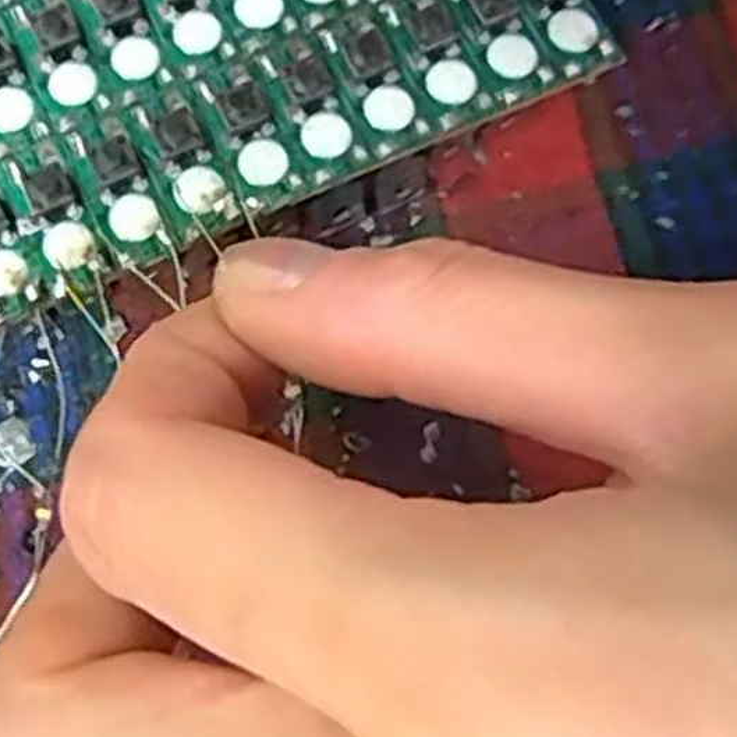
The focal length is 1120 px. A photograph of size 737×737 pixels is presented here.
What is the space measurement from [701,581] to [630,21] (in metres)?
0.119

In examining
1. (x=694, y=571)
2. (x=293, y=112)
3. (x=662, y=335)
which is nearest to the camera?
(x=694, y=571)

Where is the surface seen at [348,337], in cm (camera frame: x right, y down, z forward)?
(-0.2, -0.3, 11.4)

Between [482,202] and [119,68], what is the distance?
56 millimetres

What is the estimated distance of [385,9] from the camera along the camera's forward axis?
0.516ft

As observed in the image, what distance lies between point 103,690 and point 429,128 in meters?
0.088

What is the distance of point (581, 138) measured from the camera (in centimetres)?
17.1

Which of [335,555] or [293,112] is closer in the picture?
[335,555]

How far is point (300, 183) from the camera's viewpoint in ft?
0.491

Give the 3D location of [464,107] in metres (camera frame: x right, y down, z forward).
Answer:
(0.013, -0.036, 0.155)

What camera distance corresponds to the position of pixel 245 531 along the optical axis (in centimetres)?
9.2

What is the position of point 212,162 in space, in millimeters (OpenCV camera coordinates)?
(-21, -28, 149)

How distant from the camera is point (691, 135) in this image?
0.173 m

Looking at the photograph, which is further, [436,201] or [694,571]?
[436,201]

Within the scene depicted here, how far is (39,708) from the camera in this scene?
0.098 m

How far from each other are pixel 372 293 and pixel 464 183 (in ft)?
0.194

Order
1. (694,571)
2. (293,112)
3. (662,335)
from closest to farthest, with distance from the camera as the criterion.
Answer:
(694,571), (662,335), (293,112)

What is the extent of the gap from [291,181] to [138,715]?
3.02 inches

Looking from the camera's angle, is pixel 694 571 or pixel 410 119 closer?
pixel 694 571

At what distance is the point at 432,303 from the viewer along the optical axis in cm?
11.1

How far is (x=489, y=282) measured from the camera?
111 mm

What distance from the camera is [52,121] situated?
0.148m

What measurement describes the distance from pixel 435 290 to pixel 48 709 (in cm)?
5.3
